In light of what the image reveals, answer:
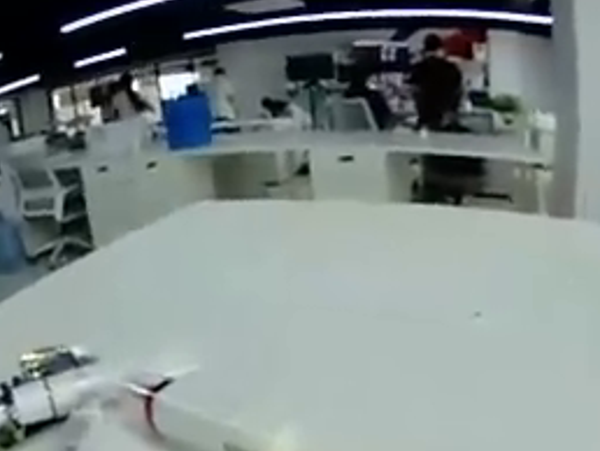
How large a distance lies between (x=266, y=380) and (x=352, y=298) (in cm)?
20.4

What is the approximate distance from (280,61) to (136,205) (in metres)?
3.498

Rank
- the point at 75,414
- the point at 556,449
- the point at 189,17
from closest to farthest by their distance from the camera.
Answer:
the point at 556,449
the point at 75,414
the point at 189,17

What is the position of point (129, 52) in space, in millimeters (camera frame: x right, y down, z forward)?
(-1969, -2200, 5440)

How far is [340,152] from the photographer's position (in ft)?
8.001

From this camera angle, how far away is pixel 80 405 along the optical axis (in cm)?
37.8

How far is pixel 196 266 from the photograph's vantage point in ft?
2.525

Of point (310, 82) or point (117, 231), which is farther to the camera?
point (310, 82)

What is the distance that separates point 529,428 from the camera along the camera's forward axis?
340mm

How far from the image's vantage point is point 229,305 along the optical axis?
0.604 metres

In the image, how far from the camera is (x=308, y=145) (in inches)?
102.21

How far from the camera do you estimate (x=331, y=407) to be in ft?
1.273

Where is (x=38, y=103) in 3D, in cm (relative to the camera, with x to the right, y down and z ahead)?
(-309.5, -166.0, 526.6)

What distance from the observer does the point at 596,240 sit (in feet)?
2.787

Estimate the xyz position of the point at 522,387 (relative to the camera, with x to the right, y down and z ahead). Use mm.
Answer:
(208, 137, 398)

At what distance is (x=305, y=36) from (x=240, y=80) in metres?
0.968

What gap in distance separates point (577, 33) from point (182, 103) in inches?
91.74

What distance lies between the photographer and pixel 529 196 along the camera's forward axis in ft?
9.784

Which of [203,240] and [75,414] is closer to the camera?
[75,414]

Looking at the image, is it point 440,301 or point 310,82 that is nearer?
point 440,301

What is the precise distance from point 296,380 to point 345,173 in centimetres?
207.0

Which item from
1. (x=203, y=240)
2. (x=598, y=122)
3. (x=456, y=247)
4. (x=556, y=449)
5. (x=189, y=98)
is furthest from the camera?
(x=189, y=98)

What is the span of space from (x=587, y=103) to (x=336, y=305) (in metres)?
2.318
